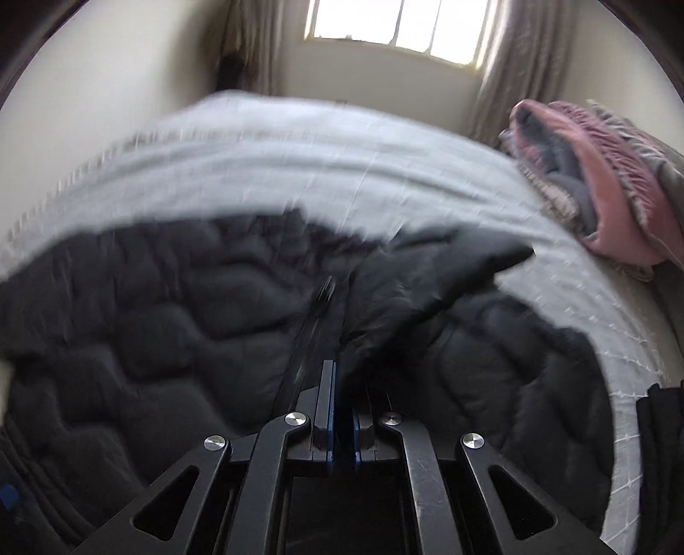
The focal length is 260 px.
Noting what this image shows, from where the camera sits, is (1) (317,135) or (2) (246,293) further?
(1) (317,135)

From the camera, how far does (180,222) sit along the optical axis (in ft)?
0.772

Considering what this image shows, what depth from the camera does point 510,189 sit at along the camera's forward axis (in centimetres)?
52.9

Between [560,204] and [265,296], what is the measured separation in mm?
772

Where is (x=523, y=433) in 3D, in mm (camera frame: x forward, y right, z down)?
(127, 118, 87)

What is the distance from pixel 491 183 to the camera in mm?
518

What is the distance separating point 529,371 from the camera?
0.160 metres

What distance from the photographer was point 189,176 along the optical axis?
0.316m

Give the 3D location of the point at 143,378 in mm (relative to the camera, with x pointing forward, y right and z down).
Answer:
(127, -128, 50)

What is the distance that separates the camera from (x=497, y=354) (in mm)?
166

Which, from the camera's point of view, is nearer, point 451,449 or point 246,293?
point 451,449

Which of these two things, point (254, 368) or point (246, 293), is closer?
point (254, 368)

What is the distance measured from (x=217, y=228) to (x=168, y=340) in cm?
13.8

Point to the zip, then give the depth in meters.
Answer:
(316, 308), 0.202 meters

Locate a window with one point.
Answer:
[397, 25]

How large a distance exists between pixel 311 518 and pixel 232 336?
124 mm

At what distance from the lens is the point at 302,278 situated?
22.3 cm

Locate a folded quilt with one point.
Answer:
(599, 183)

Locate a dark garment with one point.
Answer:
[658, 448]

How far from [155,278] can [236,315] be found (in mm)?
87

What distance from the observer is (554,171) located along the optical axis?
0.531 m
